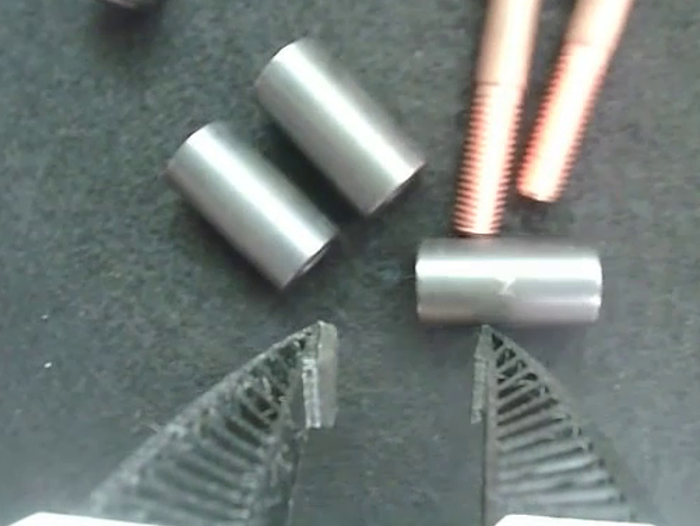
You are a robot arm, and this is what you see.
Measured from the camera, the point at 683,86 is 13 cm away.
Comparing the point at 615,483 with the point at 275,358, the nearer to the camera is the point at 615,483.
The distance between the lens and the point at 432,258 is 13 cm.
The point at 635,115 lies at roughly 13 cm from the camera.
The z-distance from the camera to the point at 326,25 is 14 cm.
